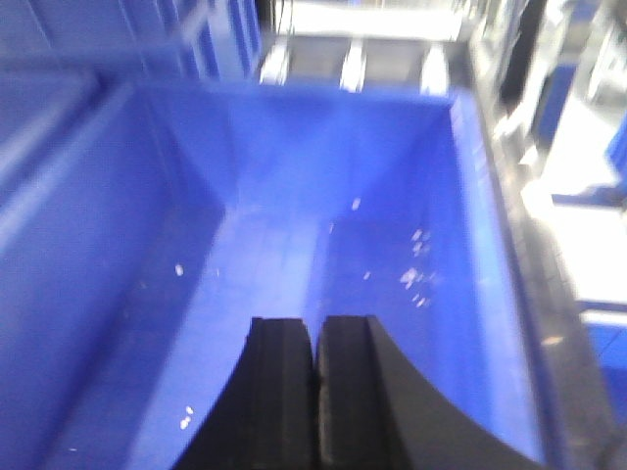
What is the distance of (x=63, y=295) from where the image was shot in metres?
0.402

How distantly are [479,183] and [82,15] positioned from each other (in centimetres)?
44.5

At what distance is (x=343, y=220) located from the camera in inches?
23.26

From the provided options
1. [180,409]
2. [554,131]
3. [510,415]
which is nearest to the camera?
[510,415]

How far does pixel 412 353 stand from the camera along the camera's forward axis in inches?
18.12

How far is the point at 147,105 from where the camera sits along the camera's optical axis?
518 mm

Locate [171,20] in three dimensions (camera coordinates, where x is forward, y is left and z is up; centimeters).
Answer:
(54.8, 15.7, 22.4)

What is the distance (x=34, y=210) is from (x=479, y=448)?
37.5 cm

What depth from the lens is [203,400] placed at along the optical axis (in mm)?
429

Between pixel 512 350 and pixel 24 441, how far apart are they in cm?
35.5

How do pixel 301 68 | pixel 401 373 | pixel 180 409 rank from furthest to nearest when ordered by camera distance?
pixel 301 68
pixel 180 409
pixel 401 373

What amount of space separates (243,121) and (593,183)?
80.0 cm

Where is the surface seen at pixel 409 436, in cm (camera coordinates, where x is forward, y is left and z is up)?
(7.5, -1.5, -3.3)

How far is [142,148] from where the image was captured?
1.713ft

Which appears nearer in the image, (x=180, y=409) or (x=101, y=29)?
(x=180, y=409)

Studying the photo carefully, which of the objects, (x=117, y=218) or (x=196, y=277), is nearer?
(x=117, y=218)

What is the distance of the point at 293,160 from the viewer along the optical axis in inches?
21.51

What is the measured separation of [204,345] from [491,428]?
289 millimetres

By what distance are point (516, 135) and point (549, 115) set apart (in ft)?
0.534

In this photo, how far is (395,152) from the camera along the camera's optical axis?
1.722 ft

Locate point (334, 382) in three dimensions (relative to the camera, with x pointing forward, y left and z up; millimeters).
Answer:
(89, -4, -30)

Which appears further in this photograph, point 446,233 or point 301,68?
point 301,68

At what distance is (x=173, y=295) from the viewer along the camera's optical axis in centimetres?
51.2
